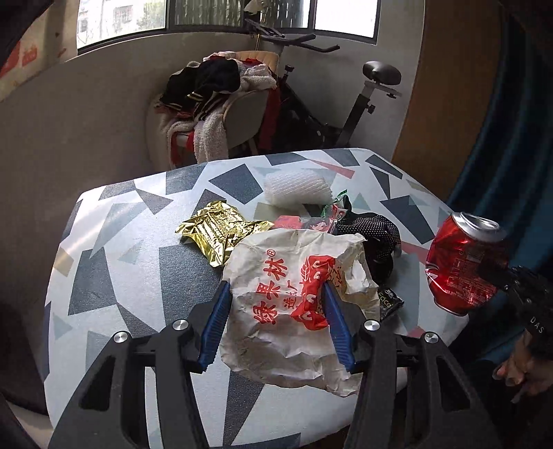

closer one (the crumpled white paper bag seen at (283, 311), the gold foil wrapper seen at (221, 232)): crumpled white paper bag
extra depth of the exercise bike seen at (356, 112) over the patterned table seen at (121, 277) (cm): 66
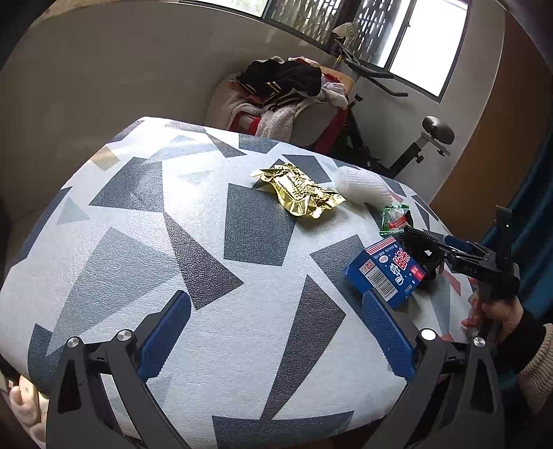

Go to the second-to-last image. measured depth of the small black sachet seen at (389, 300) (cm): 25
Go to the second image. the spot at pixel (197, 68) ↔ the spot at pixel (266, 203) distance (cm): 101
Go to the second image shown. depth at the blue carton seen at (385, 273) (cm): 21
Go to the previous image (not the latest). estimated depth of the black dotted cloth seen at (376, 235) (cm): 29
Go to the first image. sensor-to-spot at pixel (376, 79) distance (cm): 76
